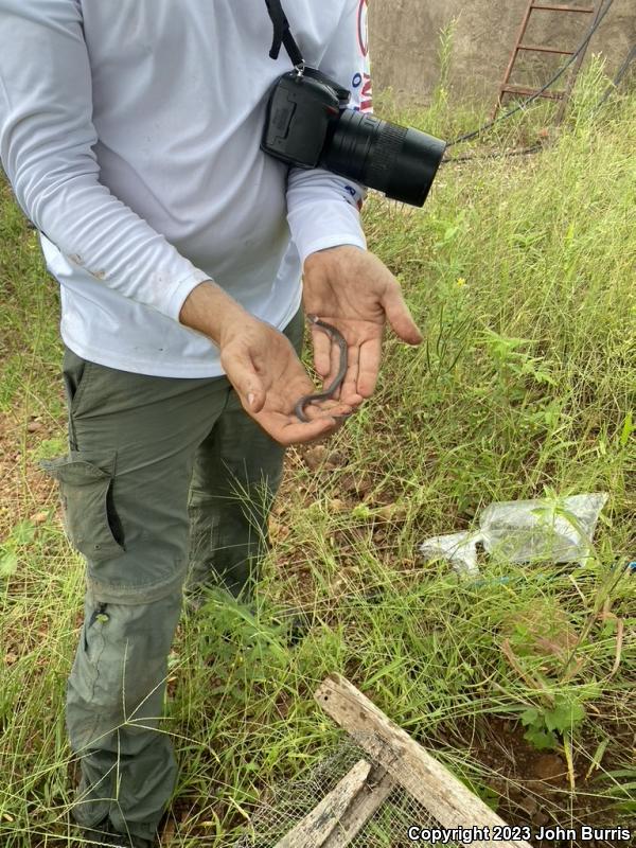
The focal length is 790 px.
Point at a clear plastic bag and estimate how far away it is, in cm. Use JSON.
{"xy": [524, 532], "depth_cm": 143.6}
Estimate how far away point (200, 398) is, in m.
1.170
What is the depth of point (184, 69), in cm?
95.7
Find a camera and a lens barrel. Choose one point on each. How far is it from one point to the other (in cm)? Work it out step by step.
Camera: at (348, 139), depth ≈ 113.3 cm
Lens barrel: at (384, 156), depth ≈ 112.9 cm
Difference in the image plane ≈ 5.7 cm
Depth difference = 113.3 - 112.9 = 0.4 cm
Total distance = sqrt(difference in the image plane^2 + depth difference^2) = sqrt(5.7^2 + 0.4^2) = 5.7 cm
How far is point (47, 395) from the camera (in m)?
2.025
